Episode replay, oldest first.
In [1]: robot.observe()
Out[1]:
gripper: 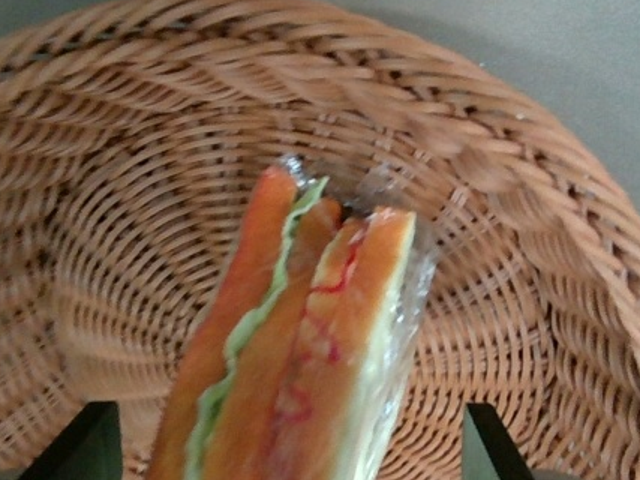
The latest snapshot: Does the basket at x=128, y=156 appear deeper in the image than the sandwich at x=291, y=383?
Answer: yes
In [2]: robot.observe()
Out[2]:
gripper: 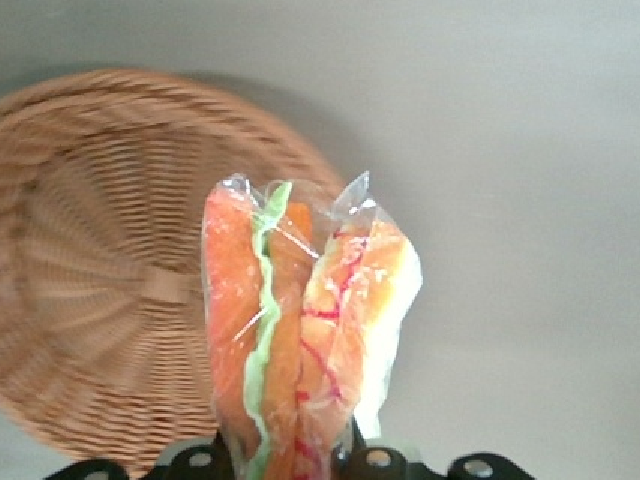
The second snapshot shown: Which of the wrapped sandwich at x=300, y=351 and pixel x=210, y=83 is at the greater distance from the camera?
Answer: pixel x=210, y=83
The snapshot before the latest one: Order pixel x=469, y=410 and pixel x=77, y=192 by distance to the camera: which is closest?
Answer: pixel x=469, y=410
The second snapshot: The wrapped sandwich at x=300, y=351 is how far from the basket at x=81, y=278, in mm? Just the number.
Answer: 323
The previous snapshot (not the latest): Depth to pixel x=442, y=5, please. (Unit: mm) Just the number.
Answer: 183
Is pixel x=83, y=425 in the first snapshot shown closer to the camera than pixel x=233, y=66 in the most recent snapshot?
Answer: yes
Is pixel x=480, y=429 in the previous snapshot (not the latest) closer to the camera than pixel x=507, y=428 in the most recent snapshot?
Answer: yes
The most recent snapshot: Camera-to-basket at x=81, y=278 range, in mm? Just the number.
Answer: 408
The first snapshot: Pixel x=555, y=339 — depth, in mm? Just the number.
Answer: 222
